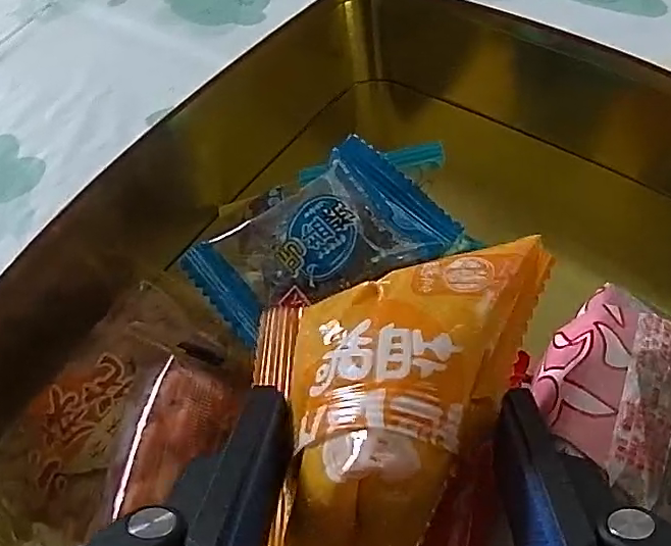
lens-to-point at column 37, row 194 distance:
9.4 in
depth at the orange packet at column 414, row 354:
3.8 in
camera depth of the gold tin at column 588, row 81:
7.7 in
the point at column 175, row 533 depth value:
2.9 in
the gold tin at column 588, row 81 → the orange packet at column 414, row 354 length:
5.7 in
